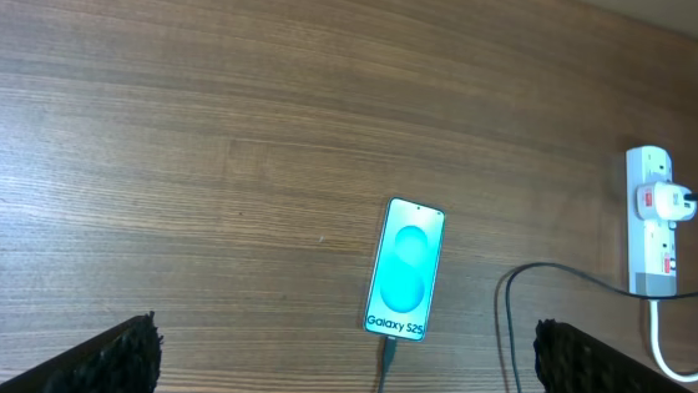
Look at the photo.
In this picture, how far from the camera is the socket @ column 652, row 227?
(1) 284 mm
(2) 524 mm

2

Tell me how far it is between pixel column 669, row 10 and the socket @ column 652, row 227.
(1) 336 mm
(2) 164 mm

1

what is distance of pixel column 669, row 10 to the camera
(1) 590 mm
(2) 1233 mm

1

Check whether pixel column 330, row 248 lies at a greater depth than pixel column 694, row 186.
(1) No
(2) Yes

1

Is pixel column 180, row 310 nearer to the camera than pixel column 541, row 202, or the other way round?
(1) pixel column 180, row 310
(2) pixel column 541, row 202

1

